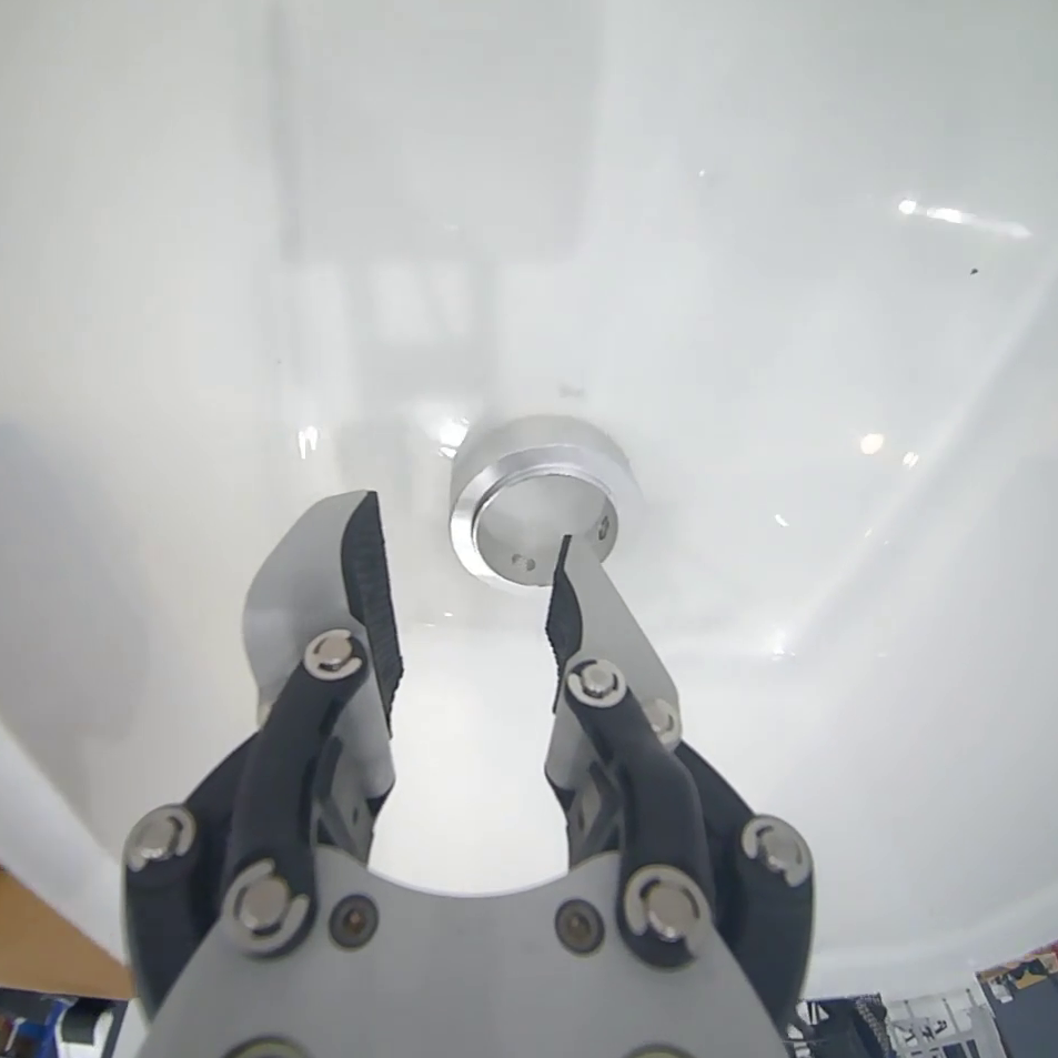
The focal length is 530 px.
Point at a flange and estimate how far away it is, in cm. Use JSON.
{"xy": [534, 482], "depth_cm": 13.5}
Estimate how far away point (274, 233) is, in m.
0.10
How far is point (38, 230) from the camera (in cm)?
10.2
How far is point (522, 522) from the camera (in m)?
0.14
